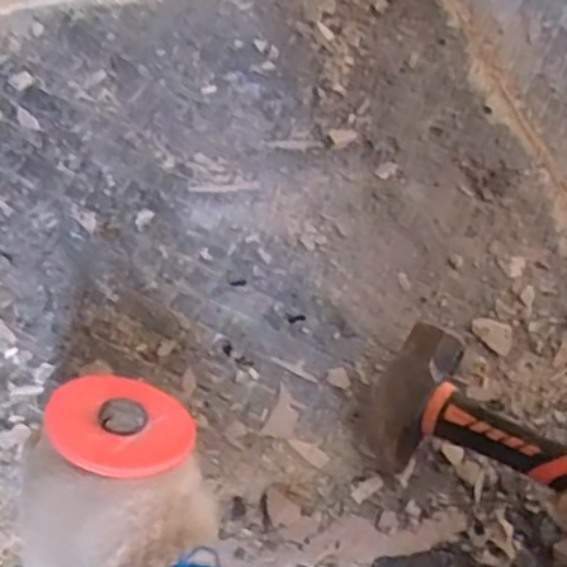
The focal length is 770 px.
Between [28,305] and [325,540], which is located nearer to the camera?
[325,540]

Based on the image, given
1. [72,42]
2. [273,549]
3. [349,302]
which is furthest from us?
[72,42]

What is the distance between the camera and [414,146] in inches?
26.57

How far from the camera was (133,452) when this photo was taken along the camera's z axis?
40.0 centimetres

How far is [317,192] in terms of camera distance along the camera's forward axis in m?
0.66

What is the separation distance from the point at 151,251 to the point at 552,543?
1.214 ft

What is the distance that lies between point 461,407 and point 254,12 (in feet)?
1.49

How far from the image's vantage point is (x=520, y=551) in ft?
1.69

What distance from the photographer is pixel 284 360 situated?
58.0 centimetres

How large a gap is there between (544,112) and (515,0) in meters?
0.13

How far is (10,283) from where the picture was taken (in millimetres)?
614

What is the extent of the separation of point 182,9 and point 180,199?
9.02 inches

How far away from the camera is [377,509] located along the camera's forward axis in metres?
0.53

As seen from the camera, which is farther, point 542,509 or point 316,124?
point 316,124

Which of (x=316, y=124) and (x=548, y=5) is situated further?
(x=548, y=5)

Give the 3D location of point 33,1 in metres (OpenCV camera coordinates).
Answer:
(-0.242, -0.273, 0.757)

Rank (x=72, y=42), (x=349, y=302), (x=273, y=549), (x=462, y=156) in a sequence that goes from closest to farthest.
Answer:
(x=273, y=549) → (x=349, y=302) → (x=462, y=156) → (x=72, y=42)

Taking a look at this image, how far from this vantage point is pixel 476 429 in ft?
1.62

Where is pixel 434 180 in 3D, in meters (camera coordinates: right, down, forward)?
(0.130, -0.088, 0.658)

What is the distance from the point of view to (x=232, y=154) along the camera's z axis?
2.205 ft

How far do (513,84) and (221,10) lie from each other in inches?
11.39

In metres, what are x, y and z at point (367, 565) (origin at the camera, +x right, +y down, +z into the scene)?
(0.056, 0.189, 0.510)

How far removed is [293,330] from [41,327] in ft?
0.64
